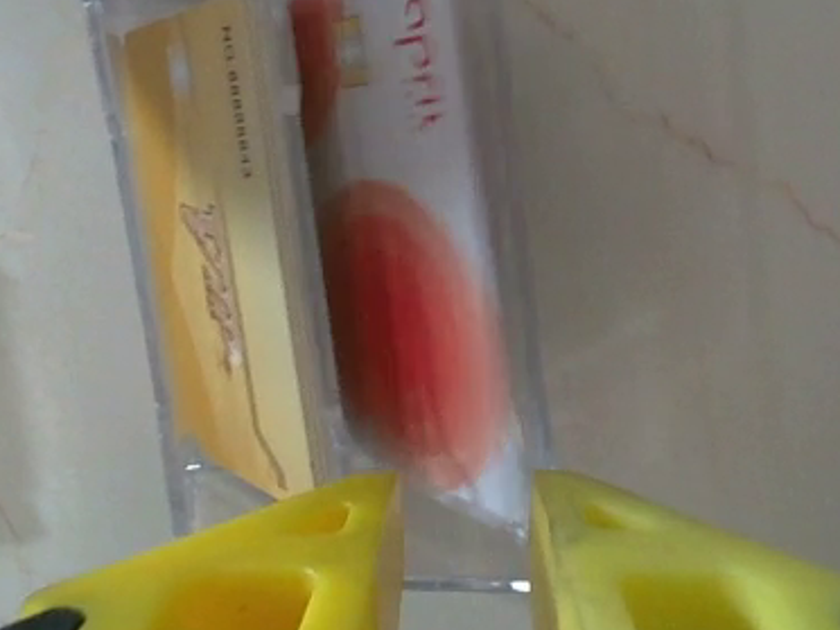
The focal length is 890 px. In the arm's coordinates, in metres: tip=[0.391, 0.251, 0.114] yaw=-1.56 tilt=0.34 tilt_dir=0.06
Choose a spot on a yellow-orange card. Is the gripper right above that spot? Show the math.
Yellow-orange card: pixel (213, 290)
Spot straight below the gripper: (470, 392)
Offset right in the image: about -0.047 m
Offset up in the image: about 0.009 m
Image right, in the arm's axes = (cos(yaw), sin(yaw)) = (cos(-1.56), sin(-1.56)) = (0.011, -1.000)
Image up, in the arm's axes = (-sin(yaw), cos(yaw)) = (1.000, 0.011)
Move = offset right * image right + offset up * image up = -0.047 * (0.011, -1.000) + 0.009 * (1.000, 0.011) = (0.008, 0.047) m
New position = tip + move = (0.391, 0.251) + (0.008, 0.047) = (0.399, 0.298) m
Distance to move = sqrt(0.008^2 + 0.047^2) = 0.048 m
Lined up (within 0.02 m)? 0.048 >= 0.02, so no
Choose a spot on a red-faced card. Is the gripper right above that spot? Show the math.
Red-faced card: pixel (416, 290)
Spot straight below the gripper: (470, 392)
Offset right in the image: about -0.008 m
Offset up in the image: about 0.015 m
Image right, in the arm's axes = (cos(yaw), sin(yaw)) = (cos(-1.56), sin(-1.56)) = (0.011, -1.000)
Image up, in the arm's axes = (-sin(yaw), cos(yaw)) = (1.000, 0.011)
Move = offset right * image right + offset up * image up = -0.008 * (0.011, -1.000) + 0.015 * (1.000, 0.011) = (0.015, 0.008) m
New position = tip + move = (0.391, 0.251) + (0.015, 0.008) = (0.406, 0.259) m
Distance to move = sqrt(0.015^2 + 0.008^2) = 0.017 m
Lined up (within 0.02 m)? 0.017 < 0.02, so yes
